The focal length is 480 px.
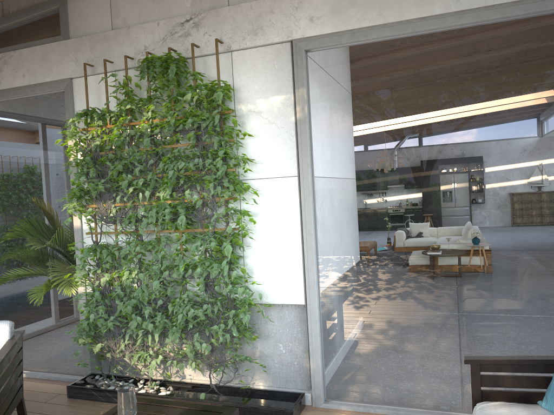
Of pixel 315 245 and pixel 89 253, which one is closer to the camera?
pixel 315 245

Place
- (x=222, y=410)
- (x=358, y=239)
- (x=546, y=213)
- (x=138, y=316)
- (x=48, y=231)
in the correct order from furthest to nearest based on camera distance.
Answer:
(x=48, y=231), (x=138, y=316), (x=358, y=239), (x=546, y=213), (x=222, y=410)

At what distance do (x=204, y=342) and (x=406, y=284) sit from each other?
4.98 ft

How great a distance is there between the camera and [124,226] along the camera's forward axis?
12.3 ft

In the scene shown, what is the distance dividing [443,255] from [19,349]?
306cm

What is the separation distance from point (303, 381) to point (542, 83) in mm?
2602

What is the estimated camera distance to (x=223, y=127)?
348cm

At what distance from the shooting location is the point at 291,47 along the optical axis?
3.44 metres

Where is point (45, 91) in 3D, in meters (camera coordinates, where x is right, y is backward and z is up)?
(-2.03, -4.20, 1.02)

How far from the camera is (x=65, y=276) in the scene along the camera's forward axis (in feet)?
12.8

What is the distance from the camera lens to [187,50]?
3.69 metres

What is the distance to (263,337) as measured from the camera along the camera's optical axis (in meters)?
3.70

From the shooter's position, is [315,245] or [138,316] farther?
[138,316]

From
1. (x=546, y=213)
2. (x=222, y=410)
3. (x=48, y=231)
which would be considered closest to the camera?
(x=222, y=410)

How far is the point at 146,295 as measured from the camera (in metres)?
3.74

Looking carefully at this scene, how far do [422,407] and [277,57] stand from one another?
2656 millimetres

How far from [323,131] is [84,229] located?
7.38 ft

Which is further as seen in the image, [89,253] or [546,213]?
[89,253]

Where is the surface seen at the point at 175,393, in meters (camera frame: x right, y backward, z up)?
(-0.79, -3.72, -1.44)

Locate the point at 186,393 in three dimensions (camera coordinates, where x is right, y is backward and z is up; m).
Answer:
(-0.69, -3.70, -1.44)

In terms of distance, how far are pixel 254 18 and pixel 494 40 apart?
5.37 ft

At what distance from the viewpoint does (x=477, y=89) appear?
305 cm

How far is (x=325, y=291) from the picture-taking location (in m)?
3.46
